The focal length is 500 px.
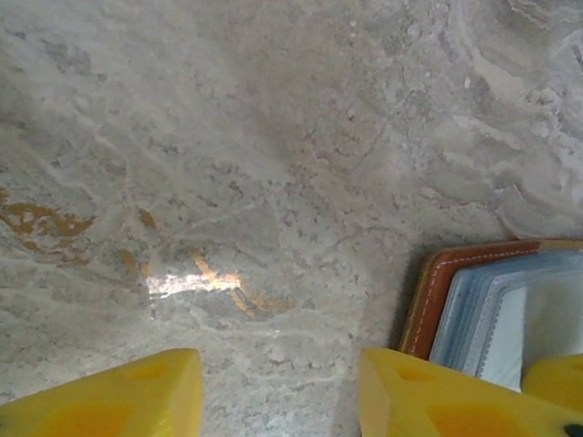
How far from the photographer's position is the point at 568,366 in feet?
0.55

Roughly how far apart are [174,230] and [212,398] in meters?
0.05

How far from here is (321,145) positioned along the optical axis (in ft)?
0.37

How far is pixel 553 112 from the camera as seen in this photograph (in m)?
0.15

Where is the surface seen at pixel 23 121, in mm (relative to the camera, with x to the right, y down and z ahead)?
(-45, -16, 80)

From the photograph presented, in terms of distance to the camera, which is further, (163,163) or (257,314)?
(257,314)

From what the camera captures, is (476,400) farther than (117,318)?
No

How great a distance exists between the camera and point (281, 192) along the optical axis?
11.2 centimetres

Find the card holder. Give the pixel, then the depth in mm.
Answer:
(521, 309), 156 mm

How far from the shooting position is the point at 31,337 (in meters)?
0.09

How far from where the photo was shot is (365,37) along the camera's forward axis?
0.357 feet

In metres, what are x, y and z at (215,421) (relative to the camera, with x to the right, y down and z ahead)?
(-0.019, 0.050, 0.126)

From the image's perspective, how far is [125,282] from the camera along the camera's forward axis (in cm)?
10.0

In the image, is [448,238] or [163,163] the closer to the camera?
[163,163]

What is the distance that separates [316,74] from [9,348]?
8.2cm

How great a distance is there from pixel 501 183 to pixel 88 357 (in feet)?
0.40

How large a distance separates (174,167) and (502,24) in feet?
0.31

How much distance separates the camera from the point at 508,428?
2.68 inches
